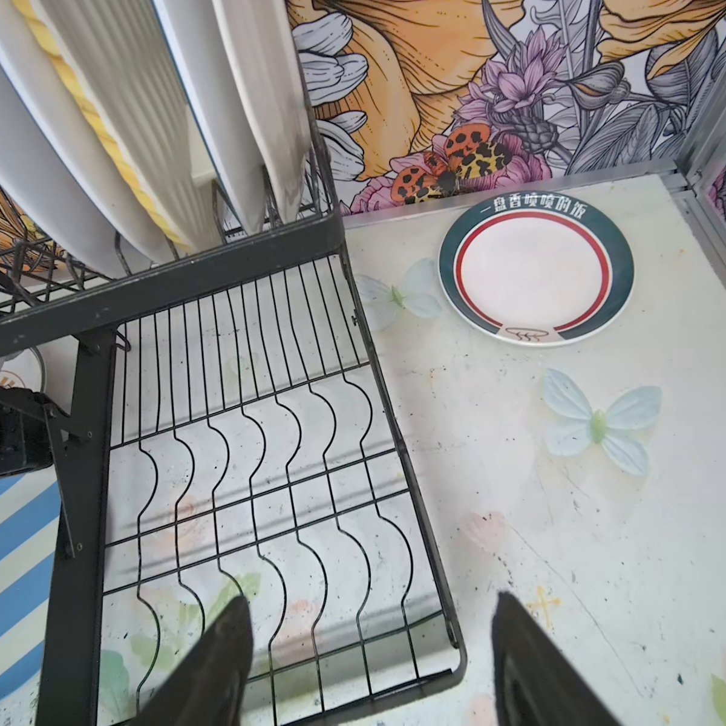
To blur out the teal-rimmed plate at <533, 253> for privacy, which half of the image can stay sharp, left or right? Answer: Left.
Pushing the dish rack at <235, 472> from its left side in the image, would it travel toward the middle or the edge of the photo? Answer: The middle.
